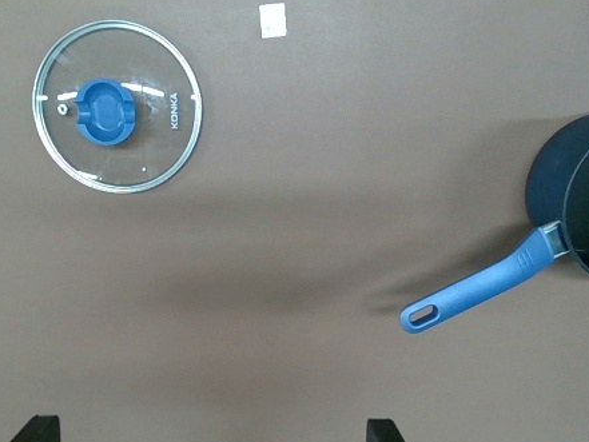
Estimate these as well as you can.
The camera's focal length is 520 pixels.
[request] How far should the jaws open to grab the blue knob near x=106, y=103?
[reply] 52 mm
